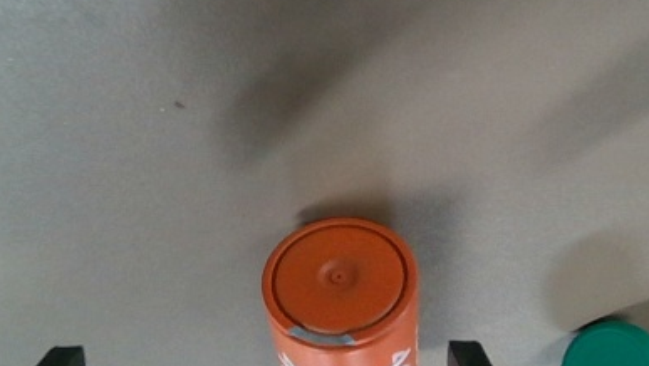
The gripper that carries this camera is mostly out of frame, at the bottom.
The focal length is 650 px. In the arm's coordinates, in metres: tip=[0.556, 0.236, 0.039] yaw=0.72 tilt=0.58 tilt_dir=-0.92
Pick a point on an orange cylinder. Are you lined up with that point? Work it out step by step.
Orange cylinder: pixel (341, 277)
Where the gripper would land: (277, 280)
Error right in the image ≈ 0.018 m
Error up in the image ≈ -0.002 m
Image right, in the arm's axes = (cos(yaw), sin(yaw)) = (cos(0.72), sin(0.72)) = (0.752, 0.659)
Image up, in the arm's axes = (-sin(yaw), cos(yaw)) = (-0.659, 0.752)
Move = error right × image right + error up × image up = 0.018 × (0.752, 0.659) + (-0.002) × (-0.659, 0.752) = (0.015, 0.010) m
Target = tip + move = (0.556, 0.236) + (0.015, 0.010) = (0.571, 0.246) m
Length of the move = √(0.015² + 0.010²) = 0.018 m
Lined up (within 0.02 m)? 0.018 < 0.02, so yes
